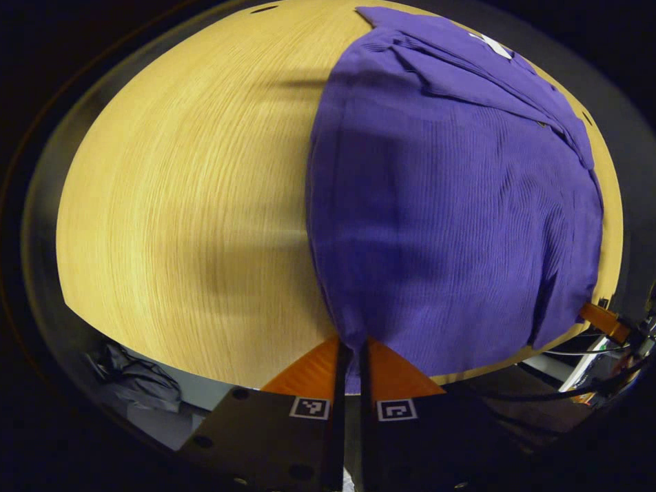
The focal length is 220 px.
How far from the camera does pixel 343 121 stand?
0.394 ft

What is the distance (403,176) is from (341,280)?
7.9 cm

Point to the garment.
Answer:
(451, 205)

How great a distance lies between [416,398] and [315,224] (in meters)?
0.113

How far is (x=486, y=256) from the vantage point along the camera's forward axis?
12.3 cm

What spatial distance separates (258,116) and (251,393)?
18.2 cm

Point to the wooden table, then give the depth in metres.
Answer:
(189, 205), 0.132 metres

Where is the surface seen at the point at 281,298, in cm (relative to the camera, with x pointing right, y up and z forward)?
(-3.0, -3.7, 13.4)

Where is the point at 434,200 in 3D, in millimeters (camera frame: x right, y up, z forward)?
(64, 32, 120)

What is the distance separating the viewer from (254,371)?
0.141m

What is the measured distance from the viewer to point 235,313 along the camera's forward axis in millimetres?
136

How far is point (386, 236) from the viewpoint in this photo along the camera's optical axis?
0.406 feet

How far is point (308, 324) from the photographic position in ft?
0.445

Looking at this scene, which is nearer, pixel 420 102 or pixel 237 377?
pixel 420 102

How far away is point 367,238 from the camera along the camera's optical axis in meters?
0.124

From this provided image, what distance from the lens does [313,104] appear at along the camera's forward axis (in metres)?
0.124

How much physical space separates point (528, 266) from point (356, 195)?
15.6 cm
